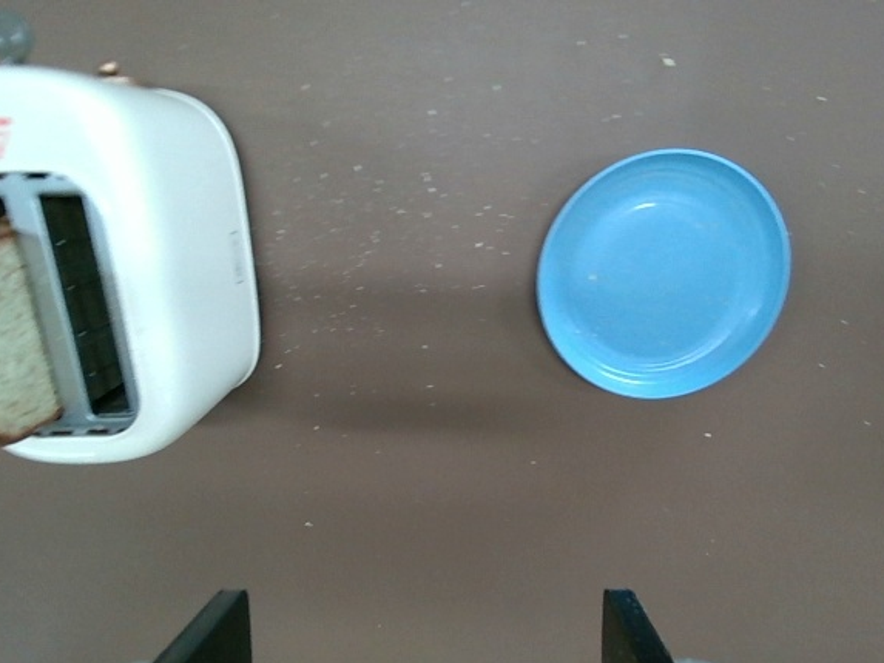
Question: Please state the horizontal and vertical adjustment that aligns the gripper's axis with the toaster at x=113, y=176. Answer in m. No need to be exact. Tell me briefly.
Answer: Move the gripper 0.17m left and 0.15m up.

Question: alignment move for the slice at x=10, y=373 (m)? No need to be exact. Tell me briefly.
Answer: That's 0.23m left and 0.05m up.

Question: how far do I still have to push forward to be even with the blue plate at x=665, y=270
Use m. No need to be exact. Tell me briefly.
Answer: 0.33m in the pointing direction.

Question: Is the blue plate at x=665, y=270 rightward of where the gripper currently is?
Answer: yes

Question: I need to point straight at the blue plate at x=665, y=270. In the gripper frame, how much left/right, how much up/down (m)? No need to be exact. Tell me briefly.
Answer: Go 0.17m right and 0.12m up.

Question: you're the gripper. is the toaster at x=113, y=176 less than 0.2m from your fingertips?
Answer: no

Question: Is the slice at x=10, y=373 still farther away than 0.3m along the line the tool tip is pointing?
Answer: no

